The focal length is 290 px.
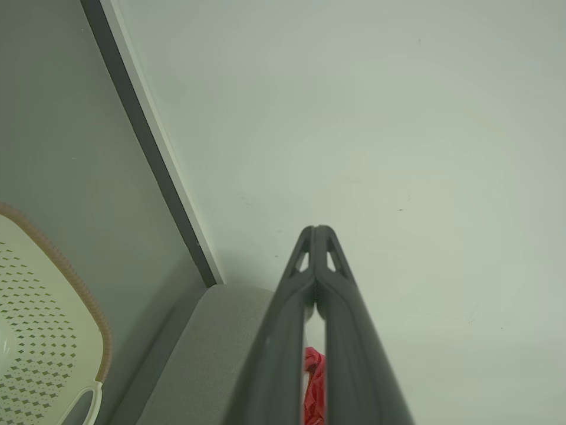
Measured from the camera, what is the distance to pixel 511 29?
17.91 inches

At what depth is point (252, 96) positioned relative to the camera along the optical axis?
595 millimetres

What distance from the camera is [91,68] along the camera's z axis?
0.592 metres

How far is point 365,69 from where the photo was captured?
536 millimetres

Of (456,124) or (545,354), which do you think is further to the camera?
(545,354)

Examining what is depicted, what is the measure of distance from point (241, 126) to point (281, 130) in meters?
0.087

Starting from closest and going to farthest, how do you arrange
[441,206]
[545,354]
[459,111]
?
[459,111] < [441,206] < [545,354]

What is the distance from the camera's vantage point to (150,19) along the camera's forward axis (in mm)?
552

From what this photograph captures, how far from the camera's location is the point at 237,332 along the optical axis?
2.158 feet

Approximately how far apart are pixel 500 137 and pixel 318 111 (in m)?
0.385

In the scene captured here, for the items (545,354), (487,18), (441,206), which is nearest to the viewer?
(487,18)

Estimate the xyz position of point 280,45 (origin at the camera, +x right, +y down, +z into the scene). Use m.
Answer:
(-0.003, -0.310, 0.540)

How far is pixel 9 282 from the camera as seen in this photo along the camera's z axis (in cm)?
36.6

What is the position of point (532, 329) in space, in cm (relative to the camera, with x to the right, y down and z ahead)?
(73.3, 34.5, 73.0)

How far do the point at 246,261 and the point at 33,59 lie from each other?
59.9cm

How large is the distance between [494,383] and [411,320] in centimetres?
37.0

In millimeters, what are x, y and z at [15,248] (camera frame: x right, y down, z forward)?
(-296, 40, 332)

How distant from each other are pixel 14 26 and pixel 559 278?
124.0 cm

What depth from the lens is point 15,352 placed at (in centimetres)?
41.9

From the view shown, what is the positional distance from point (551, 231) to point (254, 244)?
73.3cm

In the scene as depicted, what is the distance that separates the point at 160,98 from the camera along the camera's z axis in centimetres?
62.6

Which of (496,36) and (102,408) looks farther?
(102,408)

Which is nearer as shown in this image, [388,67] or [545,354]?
[388,67]
